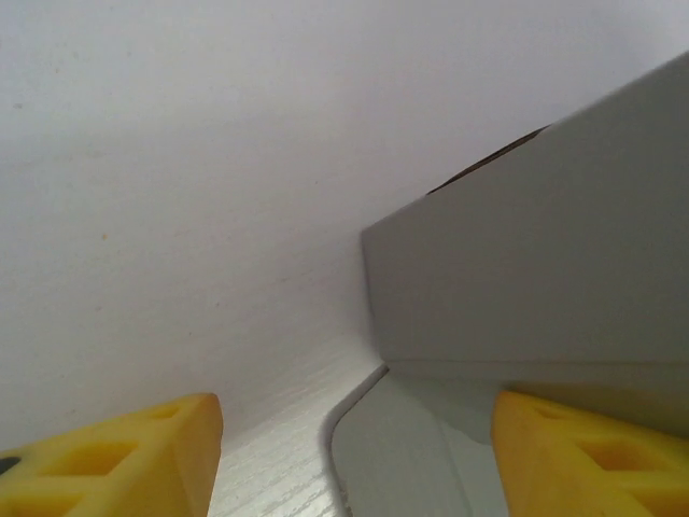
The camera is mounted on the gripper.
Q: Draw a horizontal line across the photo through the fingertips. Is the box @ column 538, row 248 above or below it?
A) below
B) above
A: B)
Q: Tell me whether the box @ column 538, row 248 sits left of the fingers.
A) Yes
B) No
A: B)
